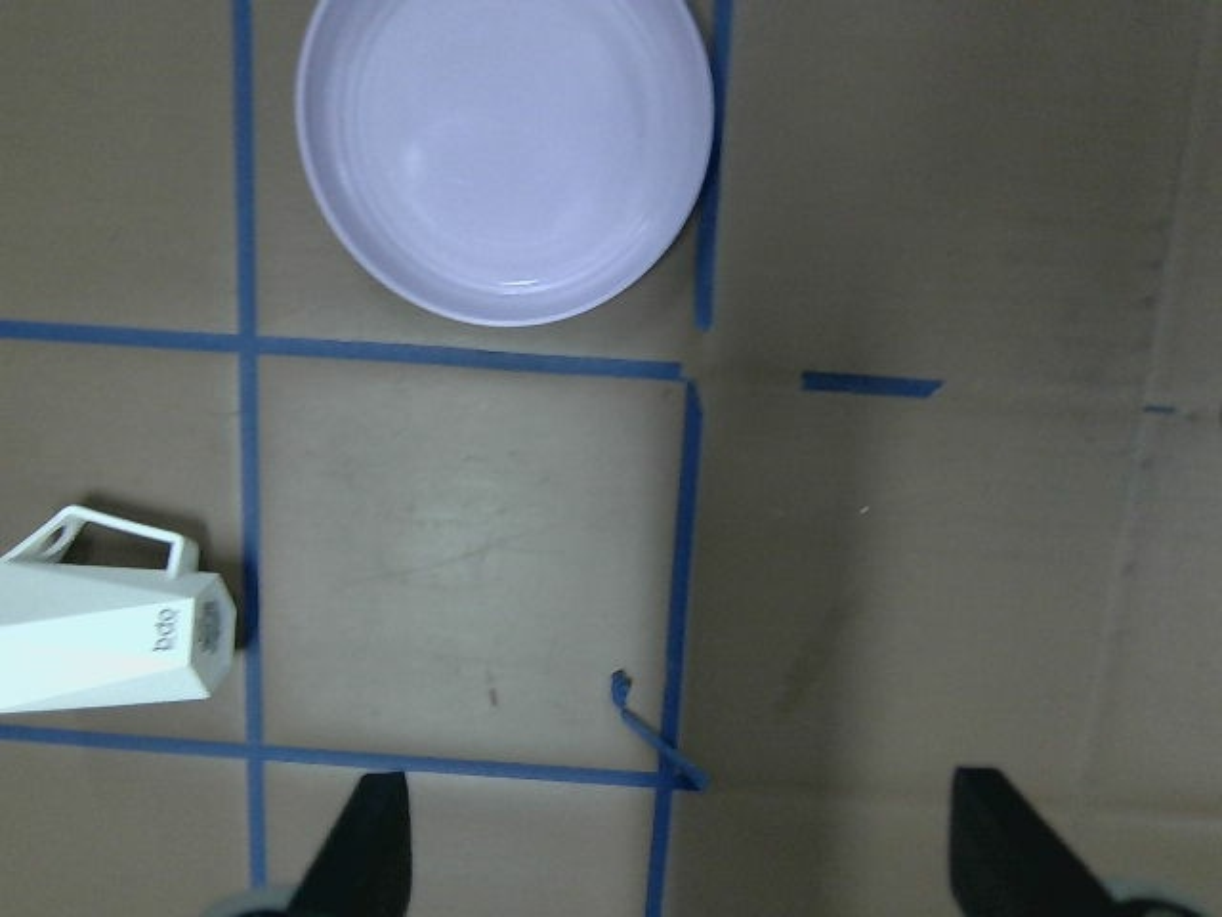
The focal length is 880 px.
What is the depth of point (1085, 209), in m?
0.451
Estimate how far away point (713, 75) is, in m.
0.442
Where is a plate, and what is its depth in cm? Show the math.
Pixel: (506, 151)
Edges: (304, 163), (707, 163)
Size in the image = 707 - 304 = 403 px
Real size ≈ 19.6 cm
Distance = focal length × real size / size in the image = 880 × 19.6 / 403 = 42.8 cm
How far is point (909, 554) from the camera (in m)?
0.488
